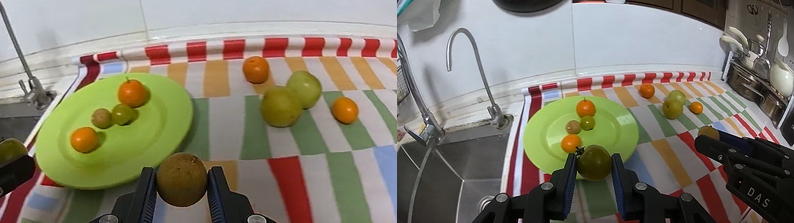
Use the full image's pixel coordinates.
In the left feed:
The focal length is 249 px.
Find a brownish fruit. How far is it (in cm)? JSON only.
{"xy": [182, 179], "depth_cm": 10.6}
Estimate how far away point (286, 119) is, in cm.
26.7
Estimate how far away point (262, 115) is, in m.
0.290
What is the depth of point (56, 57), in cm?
47.5
